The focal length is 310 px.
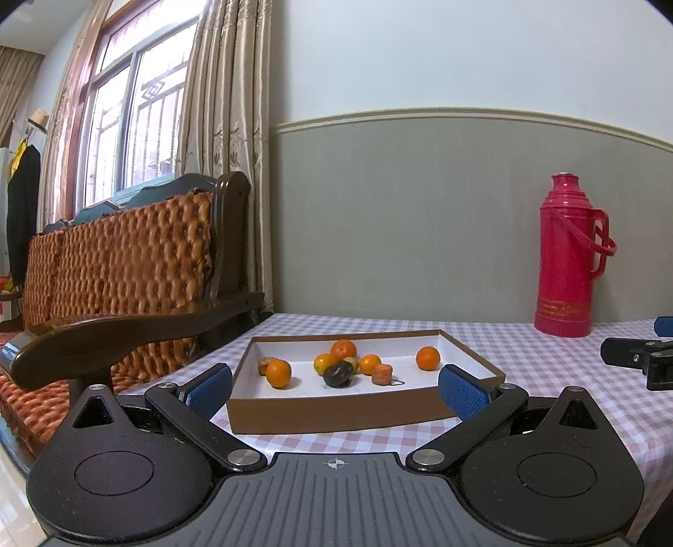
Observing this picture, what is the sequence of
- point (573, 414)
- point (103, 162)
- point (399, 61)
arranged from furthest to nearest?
point (103, 162), point (399, 61), point (573, 414)

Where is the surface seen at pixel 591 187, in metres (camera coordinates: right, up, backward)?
(0.687, 0.279, -0.602)

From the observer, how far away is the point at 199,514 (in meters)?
0.041

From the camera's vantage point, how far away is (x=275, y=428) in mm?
306

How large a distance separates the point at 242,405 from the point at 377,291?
22.70 inches

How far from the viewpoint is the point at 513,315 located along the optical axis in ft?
2.371

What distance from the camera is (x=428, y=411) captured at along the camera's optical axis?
321 millimetres

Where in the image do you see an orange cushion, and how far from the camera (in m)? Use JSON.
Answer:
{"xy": [126, 269], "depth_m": 0.803}

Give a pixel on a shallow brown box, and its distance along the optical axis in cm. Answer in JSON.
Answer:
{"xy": [337, 415], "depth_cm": 31.0}

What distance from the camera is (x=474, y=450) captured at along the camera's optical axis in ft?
0.207

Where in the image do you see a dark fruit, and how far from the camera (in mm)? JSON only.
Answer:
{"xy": [337, 373], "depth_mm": 412}

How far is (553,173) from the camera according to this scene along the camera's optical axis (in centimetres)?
63.5

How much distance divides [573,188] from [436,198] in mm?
352

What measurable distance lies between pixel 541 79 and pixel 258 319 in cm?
109.1

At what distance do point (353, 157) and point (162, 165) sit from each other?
0.998m

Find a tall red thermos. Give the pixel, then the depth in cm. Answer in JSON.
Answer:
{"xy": [568, 261], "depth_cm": 54.0}

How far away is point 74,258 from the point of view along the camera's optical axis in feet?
3.073

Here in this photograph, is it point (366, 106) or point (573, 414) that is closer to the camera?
point (573, 414)

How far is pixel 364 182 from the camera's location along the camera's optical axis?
2.597ft

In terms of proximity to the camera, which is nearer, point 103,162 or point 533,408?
point 533,408

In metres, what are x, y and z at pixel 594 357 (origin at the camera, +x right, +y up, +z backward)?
(0.481, -0.125, -0.429)
